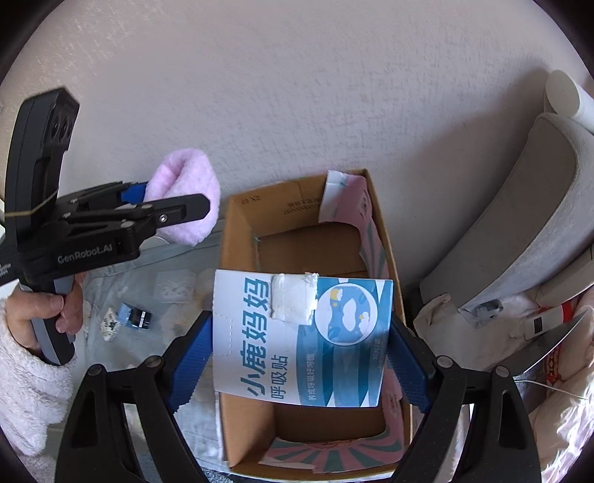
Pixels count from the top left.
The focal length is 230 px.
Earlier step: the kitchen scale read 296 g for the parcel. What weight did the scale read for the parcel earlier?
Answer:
It read 296 g.
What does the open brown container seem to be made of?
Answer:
Cardboard
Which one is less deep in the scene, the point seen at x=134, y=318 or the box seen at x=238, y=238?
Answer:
The box
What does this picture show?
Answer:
Black gripper jaws hold a blue and white packet over an open container, while a hand at the left holds another black gripper with a pink cloth in its jaws.
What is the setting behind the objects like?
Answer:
There is a plain, pale, textured wall behind them.
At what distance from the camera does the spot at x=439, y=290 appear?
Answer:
52 cm
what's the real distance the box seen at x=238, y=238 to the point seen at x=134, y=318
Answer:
27 cm
